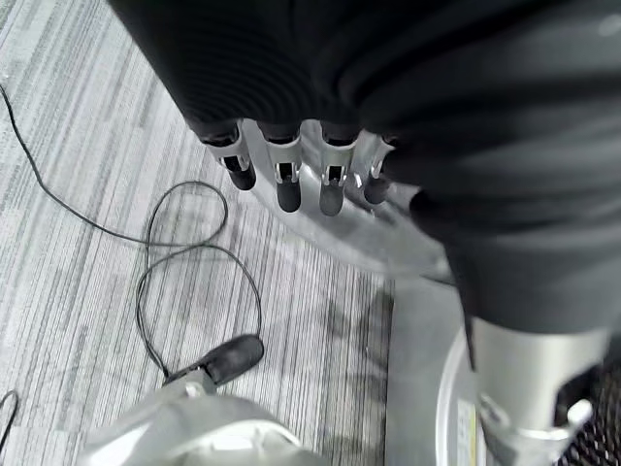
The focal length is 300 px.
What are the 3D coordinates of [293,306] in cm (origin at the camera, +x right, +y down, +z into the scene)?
(-4.7, 10.6, 57.2)

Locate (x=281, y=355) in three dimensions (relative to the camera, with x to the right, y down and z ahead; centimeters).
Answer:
(-6.7, 19.1, 55.0)

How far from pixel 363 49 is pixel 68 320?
644 millimetres

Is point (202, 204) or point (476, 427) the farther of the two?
point (202, 204)

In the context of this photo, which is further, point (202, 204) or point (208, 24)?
point (202, 204)

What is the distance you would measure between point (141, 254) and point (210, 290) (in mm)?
139

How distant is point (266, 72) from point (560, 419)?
0.106 metres

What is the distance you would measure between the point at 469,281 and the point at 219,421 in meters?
0.192

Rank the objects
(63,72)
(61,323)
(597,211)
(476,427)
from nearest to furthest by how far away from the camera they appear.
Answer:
(597,211)
(476,427)
(61,323)
(63,72)

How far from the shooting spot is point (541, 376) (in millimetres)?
67

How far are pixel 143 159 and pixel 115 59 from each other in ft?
0.746

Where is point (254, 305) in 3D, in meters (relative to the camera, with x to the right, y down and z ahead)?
(-0.118, 0.102, 0.561)

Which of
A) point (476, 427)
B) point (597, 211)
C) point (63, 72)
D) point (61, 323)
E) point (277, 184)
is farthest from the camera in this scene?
point (63, 72)

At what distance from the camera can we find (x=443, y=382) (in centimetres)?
39.7

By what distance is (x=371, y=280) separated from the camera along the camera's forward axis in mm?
605

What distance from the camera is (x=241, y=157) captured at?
0.141m

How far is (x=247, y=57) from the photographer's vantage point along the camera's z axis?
6.5cm

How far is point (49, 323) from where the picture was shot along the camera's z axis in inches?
19.78

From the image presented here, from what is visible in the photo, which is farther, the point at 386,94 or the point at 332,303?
the point at 332,303

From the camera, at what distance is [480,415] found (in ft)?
0.287

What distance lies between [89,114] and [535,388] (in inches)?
30.24

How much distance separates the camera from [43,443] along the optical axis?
0.465 m

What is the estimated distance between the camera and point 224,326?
21.48 inches
